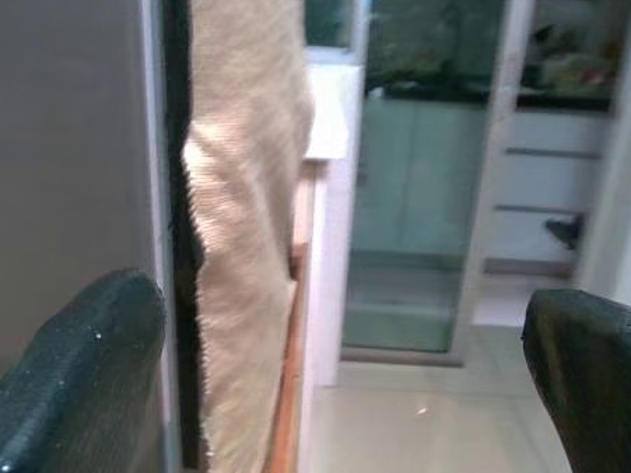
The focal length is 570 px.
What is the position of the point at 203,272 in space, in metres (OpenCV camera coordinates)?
(-0.046, 0.015, 0.234)

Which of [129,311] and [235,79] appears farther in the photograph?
[235,79]

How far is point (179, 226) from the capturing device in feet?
0.818

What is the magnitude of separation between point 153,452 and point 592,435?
0.257 m

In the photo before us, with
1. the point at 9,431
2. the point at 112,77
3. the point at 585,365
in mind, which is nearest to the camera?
the point at 9,431

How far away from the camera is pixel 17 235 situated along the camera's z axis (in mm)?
246

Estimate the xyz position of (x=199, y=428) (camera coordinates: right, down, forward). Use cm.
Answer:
(-6.0, 10.1, 29.5)

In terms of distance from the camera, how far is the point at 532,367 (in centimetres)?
10.1

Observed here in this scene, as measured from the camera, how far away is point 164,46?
225mm

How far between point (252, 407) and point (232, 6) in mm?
197

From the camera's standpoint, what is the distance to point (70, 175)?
23.6 cm

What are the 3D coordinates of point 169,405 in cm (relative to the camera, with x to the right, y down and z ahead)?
(-7.3, 8.5, 28.4)

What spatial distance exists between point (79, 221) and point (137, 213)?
2.6 centimetres

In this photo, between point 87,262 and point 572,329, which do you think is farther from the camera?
point 87,262

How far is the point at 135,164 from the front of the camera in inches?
9.25

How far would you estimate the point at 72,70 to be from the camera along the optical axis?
0.222 metres

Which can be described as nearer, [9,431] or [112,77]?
[9,431]

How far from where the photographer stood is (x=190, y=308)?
265mm

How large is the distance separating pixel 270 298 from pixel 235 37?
0.473 ft

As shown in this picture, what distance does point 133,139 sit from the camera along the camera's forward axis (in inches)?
9.10

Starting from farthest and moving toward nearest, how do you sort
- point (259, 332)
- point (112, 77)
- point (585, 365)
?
point (259, 332)
point (112, 77)
point (585, 365)

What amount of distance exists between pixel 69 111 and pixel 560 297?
20.1 centimetres
